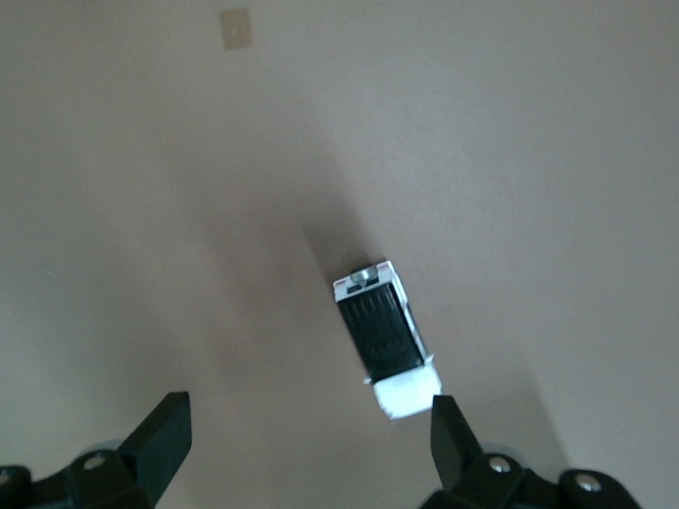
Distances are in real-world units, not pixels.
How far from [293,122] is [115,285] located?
210 mm

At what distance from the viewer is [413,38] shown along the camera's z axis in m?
0.311

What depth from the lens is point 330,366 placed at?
35.8 centimetres

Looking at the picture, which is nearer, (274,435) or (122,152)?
(122,152)

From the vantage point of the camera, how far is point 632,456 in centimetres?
35.7

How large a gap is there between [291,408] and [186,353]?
0.106m

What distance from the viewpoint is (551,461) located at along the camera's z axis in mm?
362

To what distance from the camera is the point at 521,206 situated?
32.7 centimetres

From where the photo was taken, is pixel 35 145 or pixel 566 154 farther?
pixel 35 145

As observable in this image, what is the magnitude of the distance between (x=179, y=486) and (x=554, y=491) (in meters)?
0.388

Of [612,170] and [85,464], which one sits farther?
[612,170]

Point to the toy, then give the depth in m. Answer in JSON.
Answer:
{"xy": [384, 339], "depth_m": 0.296}

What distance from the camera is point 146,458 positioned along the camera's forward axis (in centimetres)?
11.7

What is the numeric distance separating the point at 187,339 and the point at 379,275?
0.602 ft

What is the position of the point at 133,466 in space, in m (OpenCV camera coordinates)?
(-0.058, 0.058, 0.113)

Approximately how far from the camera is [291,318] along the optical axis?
35.3 cm

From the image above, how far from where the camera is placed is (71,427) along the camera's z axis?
38.2 cm

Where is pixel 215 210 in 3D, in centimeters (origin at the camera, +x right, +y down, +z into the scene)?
(-10.5, -3.8, 34.1)
